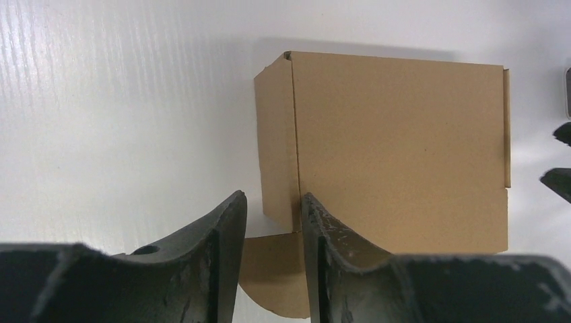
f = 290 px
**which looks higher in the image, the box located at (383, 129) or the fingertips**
The box located at (383, 129).

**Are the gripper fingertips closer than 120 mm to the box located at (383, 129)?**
Yes.

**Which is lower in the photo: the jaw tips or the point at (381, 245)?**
The point at (381, 245).

